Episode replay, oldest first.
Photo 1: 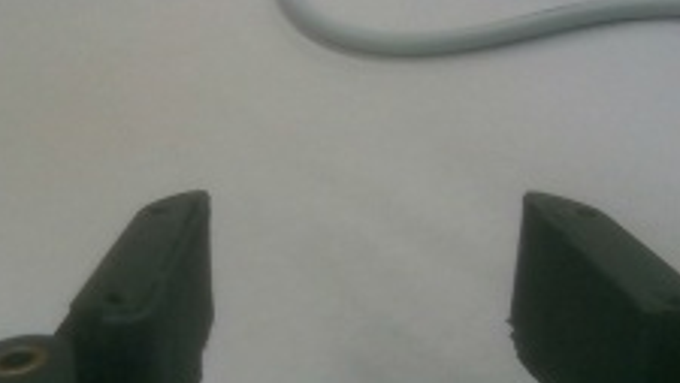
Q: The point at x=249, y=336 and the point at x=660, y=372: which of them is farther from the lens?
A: the point at x=249, y=336
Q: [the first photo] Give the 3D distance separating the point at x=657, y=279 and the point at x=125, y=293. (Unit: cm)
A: 5.9 cm
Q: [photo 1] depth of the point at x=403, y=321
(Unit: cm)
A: 16.0 cm
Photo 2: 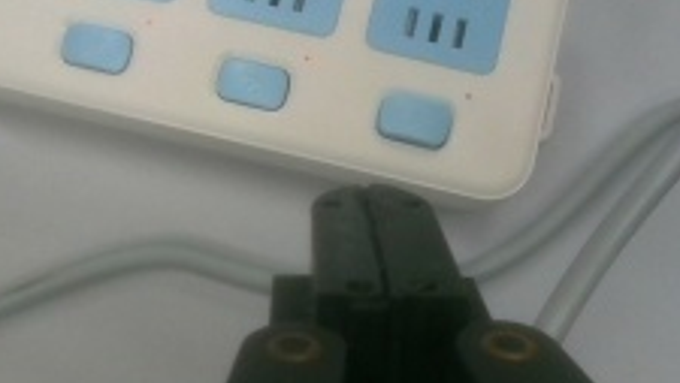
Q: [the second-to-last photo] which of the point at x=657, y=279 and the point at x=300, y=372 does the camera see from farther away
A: the point at x=300, y=372
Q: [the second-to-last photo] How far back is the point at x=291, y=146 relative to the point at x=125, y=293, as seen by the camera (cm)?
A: 12.7 cm
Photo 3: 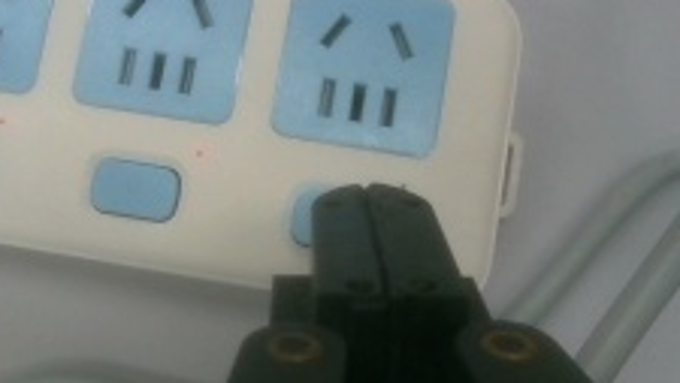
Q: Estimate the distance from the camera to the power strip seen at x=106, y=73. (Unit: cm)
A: 13.4 cm
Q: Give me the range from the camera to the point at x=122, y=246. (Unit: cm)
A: 13.2 cm
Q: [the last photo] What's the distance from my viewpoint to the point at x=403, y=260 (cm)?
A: 8.6 cm
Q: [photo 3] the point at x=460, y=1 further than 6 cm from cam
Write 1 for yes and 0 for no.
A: 1
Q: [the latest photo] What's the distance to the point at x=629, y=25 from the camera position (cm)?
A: 17.0 cm
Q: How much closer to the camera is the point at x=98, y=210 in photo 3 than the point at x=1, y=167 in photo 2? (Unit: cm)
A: 5.9 cm
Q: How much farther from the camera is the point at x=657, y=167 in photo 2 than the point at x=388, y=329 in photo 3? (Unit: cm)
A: 7.1 cm
